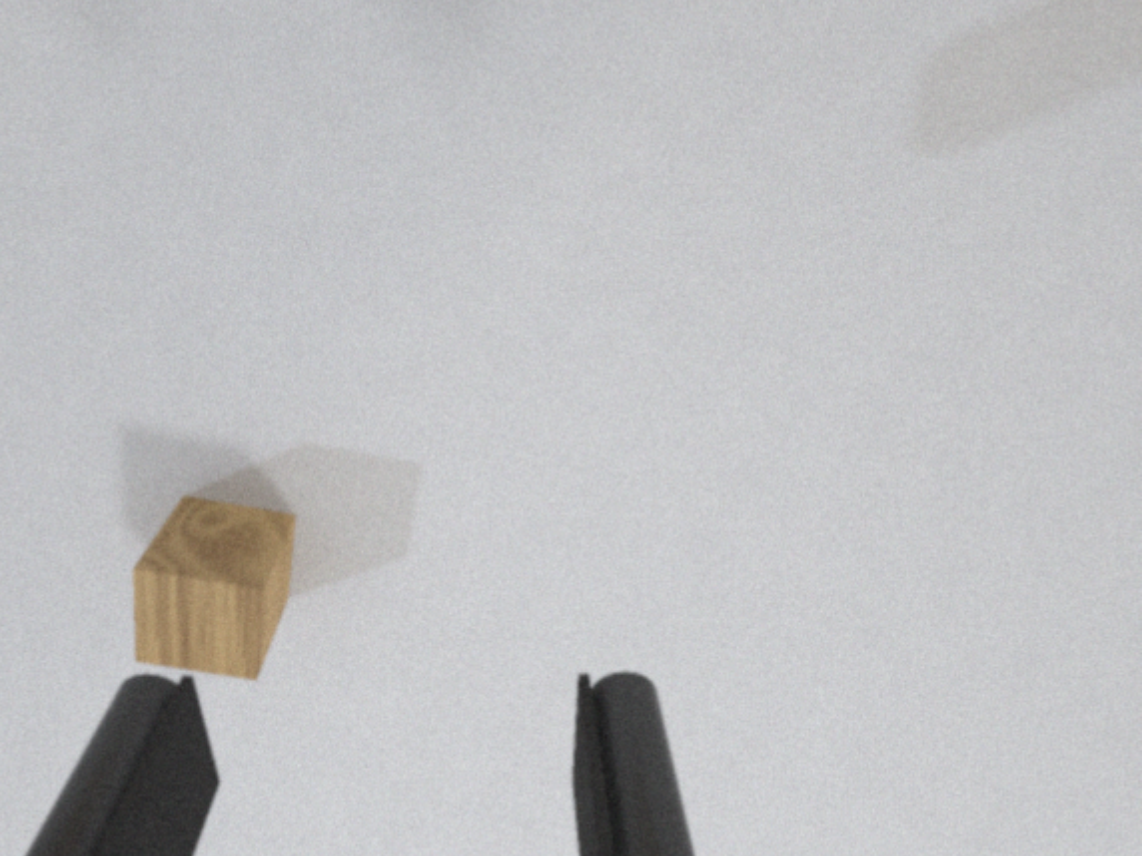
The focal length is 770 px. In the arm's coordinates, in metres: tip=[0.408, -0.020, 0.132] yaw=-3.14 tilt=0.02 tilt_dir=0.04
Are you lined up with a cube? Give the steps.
Cube: pixel (212, 587)
Spot straight below the gripper: (452, 381)
Error right in the image ≈ -0.063 m
Error up in the image ≈ -0.045 m
Image right, in the arm's axes = (cos(yaw), sin(yaw)) = (cos(-3.14), sin(-3.14)) = (-1.000, -0.002)
Image up, in the arm's axes = (-sin(yaw), cos(yaw)) = (0.002, -1.000)
Move = error right × image right + error up × image up = -0.063 × (-1.000, -0.002) + (-0.045) × (0.002, -1.000) = (0.063, 0.045) m
New position = tip + move = (0.408, -0.020) + (0.063, 0.045) = (0.471, 0.025) m
Length of the move = √(0.063² + 0.045²) = 0.077 m
Lined up (within 0.02 m)? 0.077 ≥ 0.02, so no
